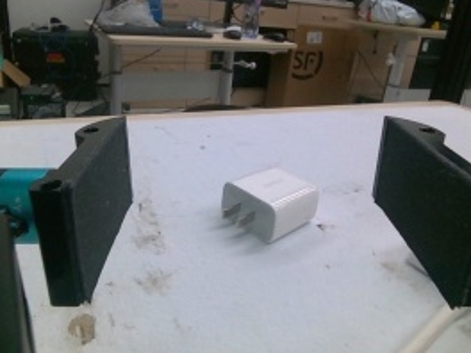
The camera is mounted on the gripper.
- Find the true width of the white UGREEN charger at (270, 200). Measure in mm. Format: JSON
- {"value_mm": 61}
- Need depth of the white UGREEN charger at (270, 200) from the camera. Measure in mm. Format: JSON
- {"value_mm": 244}
